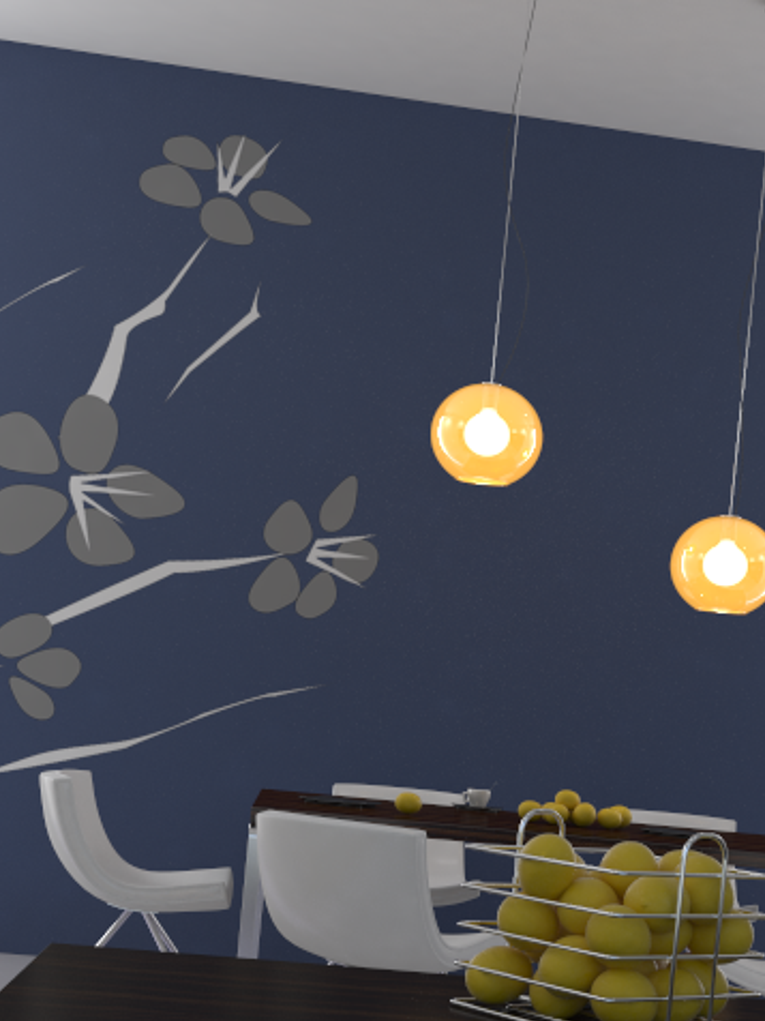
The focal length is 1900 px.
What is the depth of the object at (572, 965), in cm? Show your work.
Edges: (543, 952), (600, 973)
Real size ≈ 5.0 cm
Size in pixels = sqrt((600 - 543)^2 + (973 - 952)^2) = 61 px
Depth = focal length * real size / size in pixels = 1900 * 5.0 / 61 = 155.7 cm
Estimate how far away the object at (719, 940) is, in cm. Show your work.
Edges: (689, 942), (753, 933)
Real size ≈ 5.6 cm
Size in pixels = sqrt((753 - 689)^2 + (942 - 933)^2) = 65 px
Depth = focal length * real size / size in pixels = 1900 * 5.6 / 65 = 163.7 cm
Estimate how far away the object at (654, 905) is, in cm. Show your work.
Edges: (623, 904), (691, 904)
Real size ≈ 5.7 cm
Size in pixels = 691 - 623 = 68 px
Depth = focal length * real size / size in pixels = 1900 * 5.7 / 68 = 159.3 cm
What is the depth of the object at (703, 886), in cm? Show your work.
Edges: (697, 849), (715, 915)
Real size ≈ 5.9 cm
Size in pixels = sqrt((715 - 697)^2 + (915 - 849)^2) = 68 px
Depth = focal length * real size / size in pixels = 1900 * 5.9 / 68 = 164.9 cm
